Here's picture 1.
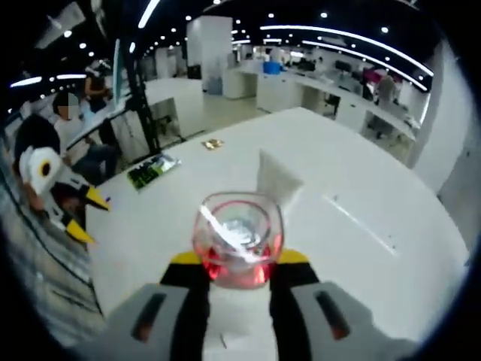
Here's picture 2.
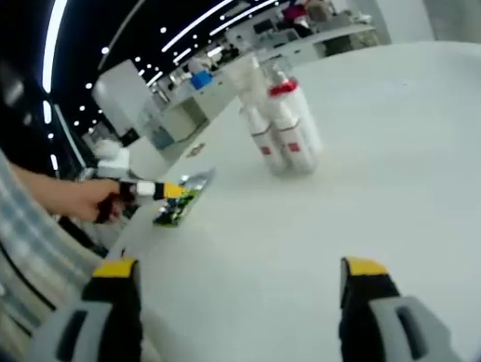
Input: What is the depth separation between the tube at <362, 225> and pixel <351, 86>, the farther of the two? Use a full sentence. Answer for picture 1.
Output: The distance from the camera to pixel <351, 86> minus the distance to the tube at <362, 225> comes out to 1.95 m.
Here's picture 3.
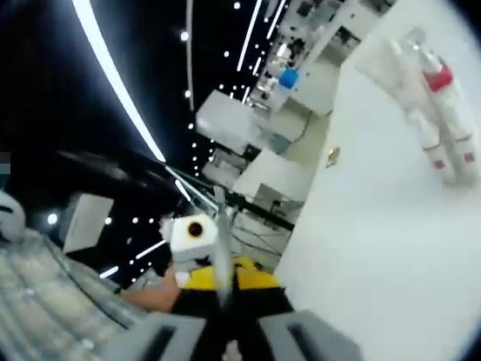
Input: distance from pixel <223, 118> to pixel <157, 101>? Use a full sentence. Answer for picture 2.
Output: The Euclidean distance from pixel <223, 118> to pixel <157, 101> measures 3.74 m.
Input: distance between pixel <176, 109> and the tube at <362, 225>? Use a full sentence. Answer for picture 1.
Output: The estimated distance from the tube at <362, 225> to pixel <176, 109> is 1.97 m.
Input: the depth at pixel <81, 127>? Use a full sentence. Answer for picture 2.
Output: The picture puts pixel <81, 127> at a depth of 3.77 m.
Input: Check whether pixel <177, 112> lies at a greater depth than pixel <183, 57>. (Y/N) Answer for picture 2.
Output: N
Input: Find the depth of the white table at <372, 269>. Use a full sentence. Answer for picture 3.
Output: The depth of the white table at <372, 269> is 0.19 m.
